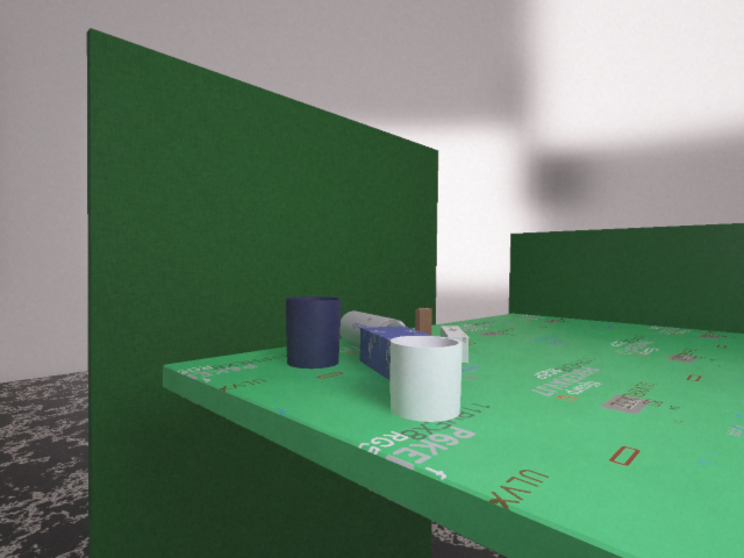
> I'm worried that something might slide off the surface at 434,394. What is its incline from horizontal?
89°
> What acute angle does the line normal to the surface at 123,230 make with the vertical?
90°
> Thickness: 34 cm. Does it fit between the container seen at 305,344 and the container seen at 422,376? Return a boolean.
False
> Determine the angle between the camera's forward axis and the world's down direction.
88°
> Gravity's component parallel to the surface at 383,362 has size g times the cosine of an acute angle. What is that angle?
0°
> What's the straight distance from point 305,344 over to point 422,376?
22 cm
